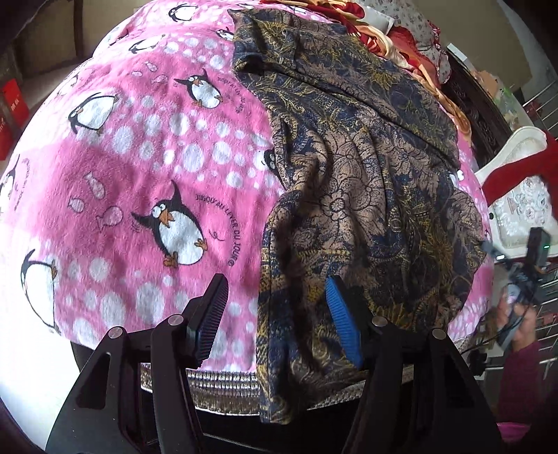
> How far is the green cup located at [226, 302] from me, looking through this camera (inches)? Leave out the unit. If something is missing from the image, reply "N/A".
N/A
> Estimate the camera's range to the spot at pixel [99, 300]. Report lengths in inches. Leave out the unit.
3.5
> Need the closer of the spot at pixel [420, 115] and the spot at pixel [137, 198] to the camera.
spot at pixel [137, 198]
> Find the depth of the pink penguin blanket located at [140, 168]. Report lengths in inches. Leave out the unit. If something is missing from the image, reply "N/A".
5.1
